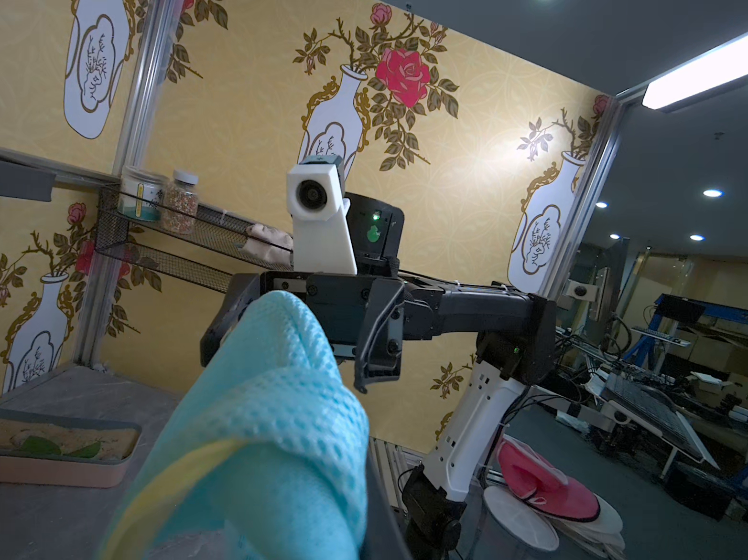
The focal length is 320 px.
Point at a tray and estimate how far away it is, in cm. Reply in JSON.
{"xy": [9, 466], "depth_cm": 43.7}
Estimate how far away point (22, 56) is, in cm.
47.6
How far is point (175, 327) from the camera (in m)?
0.80
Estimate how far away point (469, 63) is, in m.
0.74
